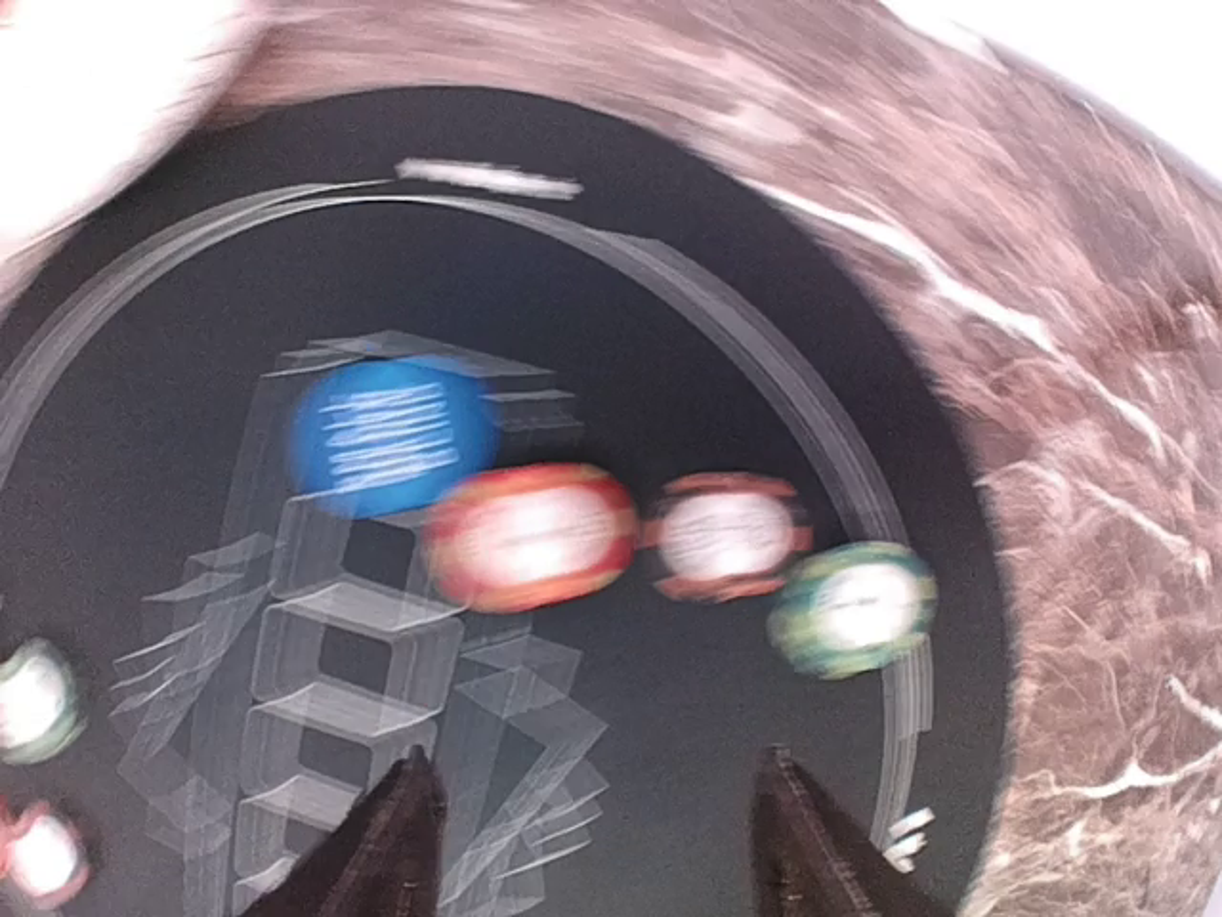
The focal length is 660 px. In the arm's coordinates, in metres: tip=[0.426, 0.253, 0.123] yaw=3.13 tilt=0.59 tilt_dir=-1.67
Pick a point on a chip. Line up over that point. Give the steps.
Chip: at (524, 539)
Spot straight below the gripper: (577, 672)
Error right in the image ≈ -0.016 m
Error up in the image ≈ 0.042 m
Image right, in the arm's axes = (cos(yaw), sin(yaw)) = (cos(3.13), sin(3.13)) = (-1.000, 0.012)
Image up, in the arm's axes = (-sin(yaw), cos(yaw)) = (-0.012, -1.000)
Move = error right × image right + error up × image up = -0.016 × (-1.000, 0.012) + 0.042 × (-0.012, -1.000) = (0.015, -0.042) m
Target = tip + move = (0.426, 0.253) + (0.015, -0.042) = (0.441, 0.211) m
Distance to move = √(0.015² + (-0.042)²) = 0.045 m
Already lined up (within 0.02 m)? 0.045 ≥ 0.02, so no
